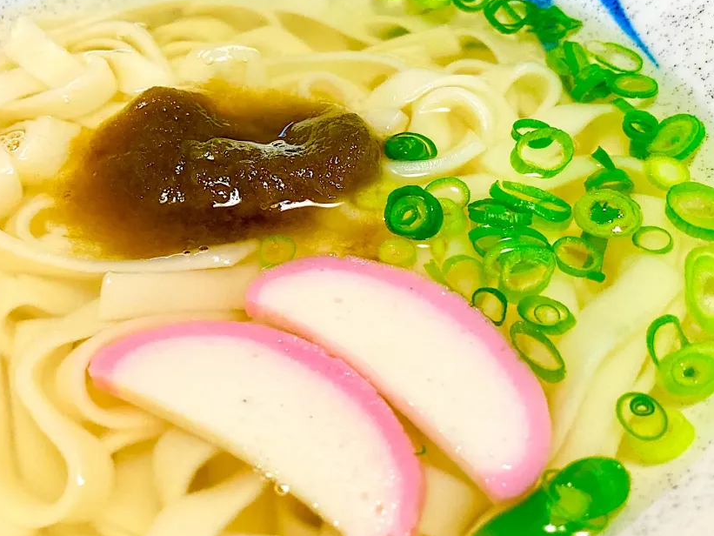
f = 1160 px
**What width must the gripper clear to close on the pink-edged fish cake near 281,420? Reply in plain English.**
The span of the pink-edged fish cake near 281,420 from edge to edge is 2.1 cm.

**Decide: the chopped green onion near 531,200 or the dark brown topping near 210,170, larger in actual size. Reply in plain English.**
Physically, out of the dark brown topping near 210,170 and the chopped green onion near 531,200, the larger is the dark brown topping.

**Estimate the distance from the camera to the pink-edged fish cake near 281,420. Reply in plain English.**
The distance between the lens and the pink-edged fish cake near 281,420 is 18.0 cm.

